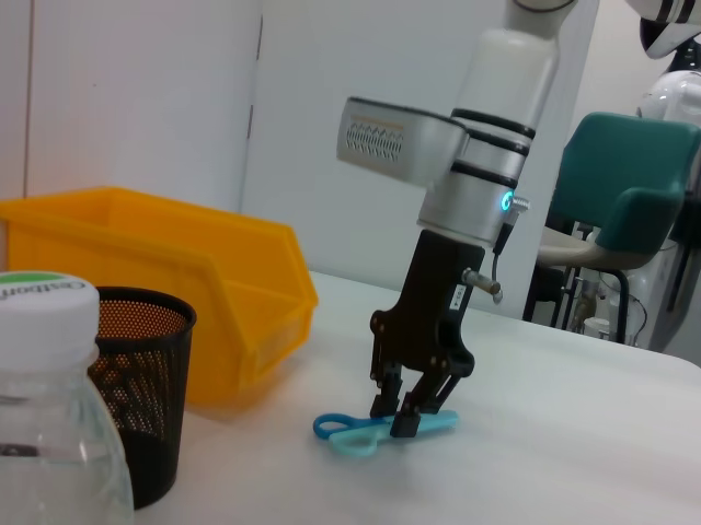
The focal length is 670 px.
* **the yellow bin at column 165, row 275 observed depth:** 46 centimetres.
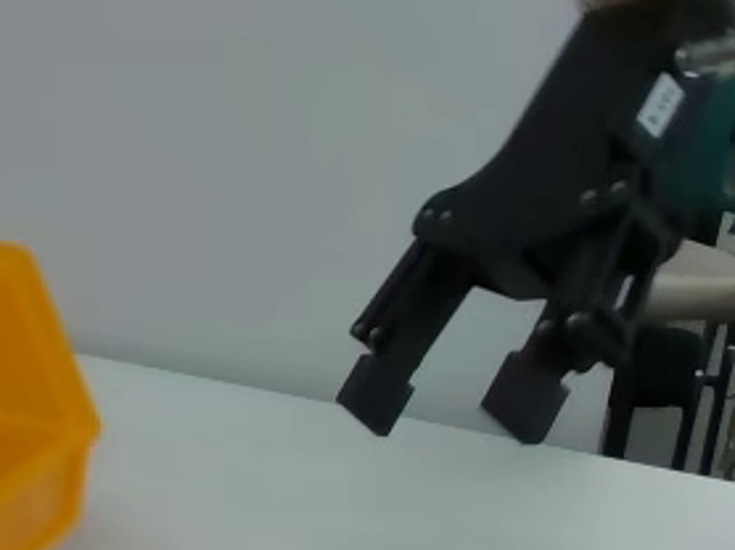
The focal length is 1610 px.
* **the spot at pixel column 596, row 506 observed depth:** 75 centimetres.
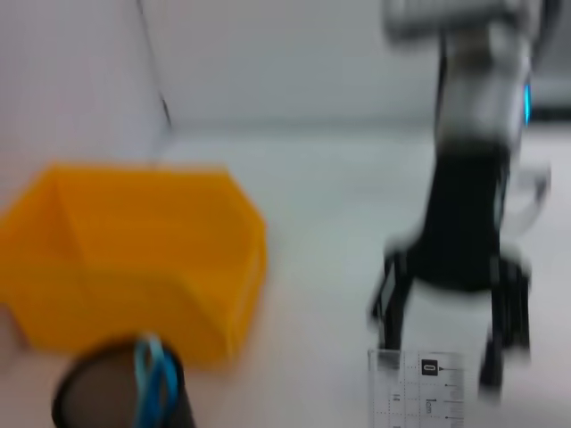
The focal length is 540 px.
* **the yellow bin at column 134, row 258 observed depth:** 56 centimetres.
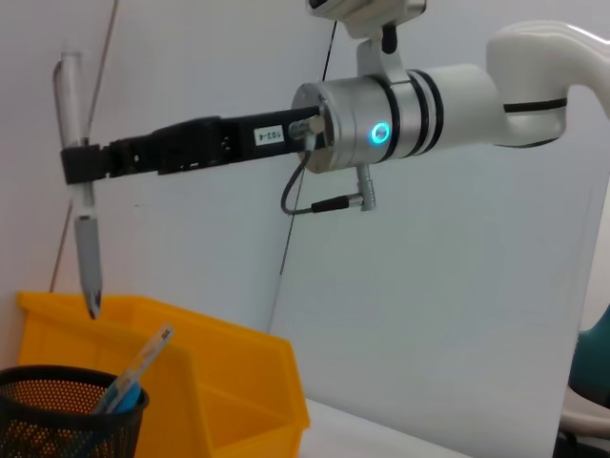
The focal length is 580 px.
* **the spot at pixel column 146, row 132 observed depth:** 56 centimetres.
